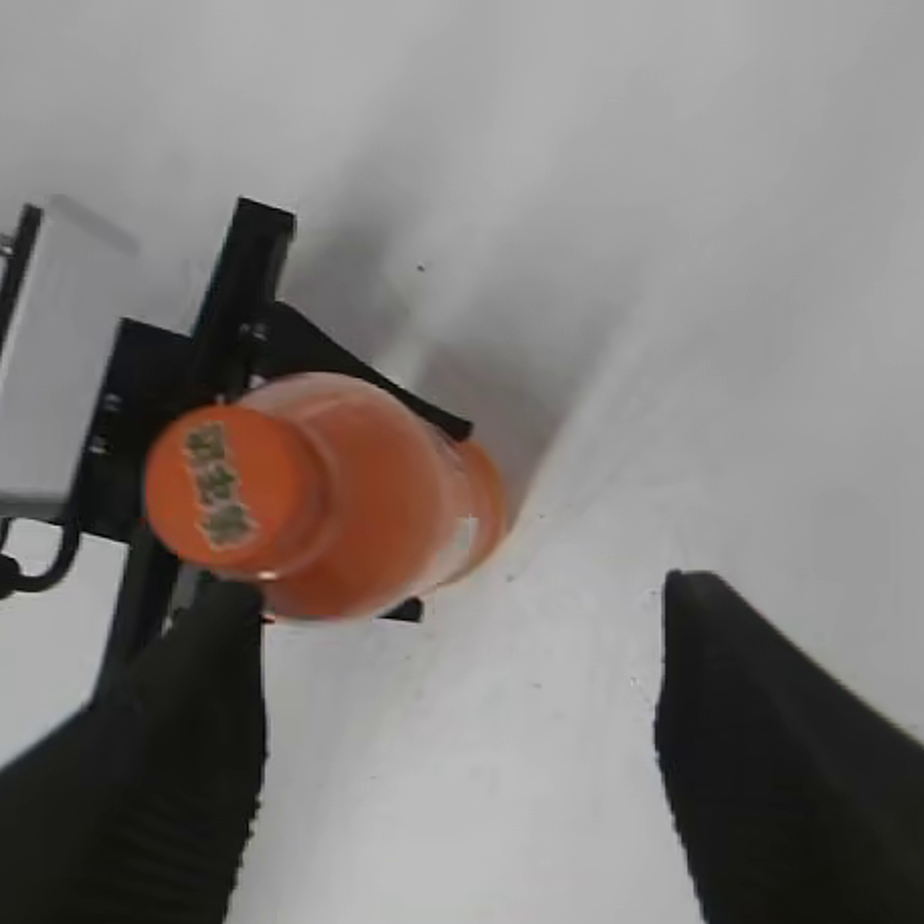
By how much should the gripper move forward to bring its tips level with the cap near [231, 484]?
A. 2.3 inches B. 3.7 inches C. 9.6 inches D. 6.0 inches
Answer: A
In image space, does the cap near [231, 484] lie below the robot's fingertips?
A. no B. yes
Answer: A
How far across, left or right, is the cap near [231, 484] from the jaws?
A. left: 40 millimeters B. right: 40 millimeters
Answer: A
